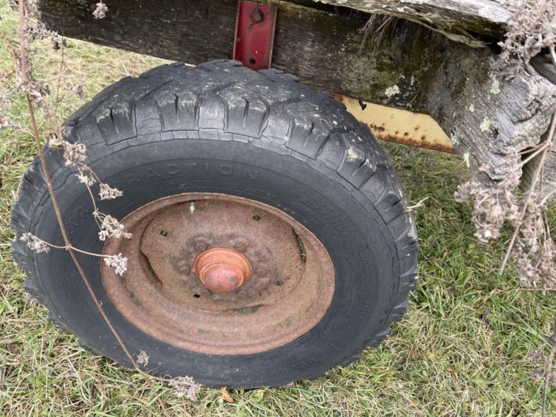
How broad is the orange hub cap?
10 centimeters
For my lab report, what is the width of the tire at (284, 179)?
66 centimeters
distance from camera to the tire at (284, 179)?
130 centimeters
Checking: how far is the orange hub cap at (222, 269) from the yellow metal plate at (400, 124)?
59 centimeters
